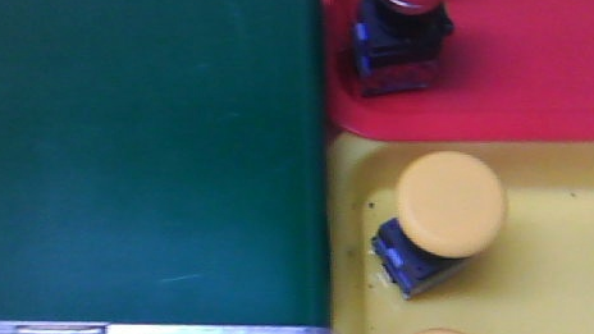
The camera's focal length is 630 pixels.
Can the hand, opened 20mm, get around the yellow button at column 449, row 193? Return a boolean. false
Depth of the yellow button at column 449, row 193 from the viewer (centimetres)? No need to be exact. 22
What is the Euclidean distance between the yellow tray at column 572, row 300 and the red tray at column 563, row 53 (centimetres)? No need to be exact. 12
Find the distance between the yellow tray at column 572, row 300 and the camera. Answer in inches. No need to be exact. 11
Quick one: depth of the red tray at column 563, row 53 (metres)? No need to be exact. 0.31
